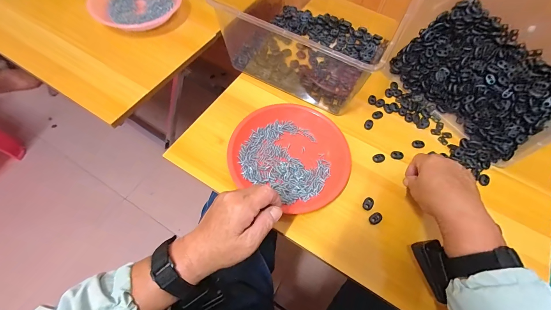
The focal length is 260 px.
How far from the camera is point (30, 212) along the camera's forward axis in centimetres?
105.2

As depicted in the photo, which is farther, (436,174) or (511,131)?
(511,131)

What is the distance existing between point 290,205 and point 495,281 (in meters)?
0.24

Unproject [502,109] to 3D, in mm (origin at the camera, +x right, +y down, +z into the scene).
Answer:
(404, -81, 455)

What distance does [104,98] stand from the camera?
703 millimetres

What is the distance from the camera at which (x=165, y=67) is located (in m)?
0.60

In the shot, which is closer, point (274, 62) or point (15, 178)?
point (274, 62)

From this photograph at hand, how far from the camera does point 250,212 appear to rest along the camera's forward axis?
282mm

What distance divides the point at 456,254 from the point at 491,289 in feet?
0.14

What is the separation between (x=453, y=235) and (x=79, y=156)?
1.23 metres

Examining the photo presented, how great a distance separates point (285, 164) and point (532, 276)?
0.31 metres

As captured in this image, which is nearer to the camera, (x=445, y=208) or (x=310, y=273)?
(x=445, y=208)

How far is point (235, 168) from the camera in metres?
0.40

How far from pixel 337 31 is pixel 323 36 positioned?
3.5 cm

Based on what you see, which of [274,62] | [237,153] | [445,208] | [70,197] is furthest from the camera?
[70,197]

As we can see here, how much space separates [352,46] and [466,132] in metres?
0.28

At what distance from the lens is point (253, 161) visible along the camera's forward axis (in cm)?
42.7

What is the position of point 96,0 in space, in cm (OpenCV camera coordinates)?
(-39.6, -34.2, 56.6)

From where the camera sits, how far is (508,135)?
438 millimetres

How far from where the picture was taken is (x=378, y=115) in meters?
0.49

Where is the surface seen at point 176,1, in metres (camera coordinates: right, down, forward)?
(-0.223, -0.347, 0.578)

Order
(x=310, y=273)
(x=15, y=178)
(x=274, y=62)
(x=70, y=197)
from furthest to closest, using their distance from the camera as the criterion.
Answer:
(x=70, y=197)
(x=15, y=178)
(x=310, y=273)
(x=274, y=62)

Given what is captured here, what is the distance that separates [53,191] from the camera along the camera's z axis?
102.9 cm
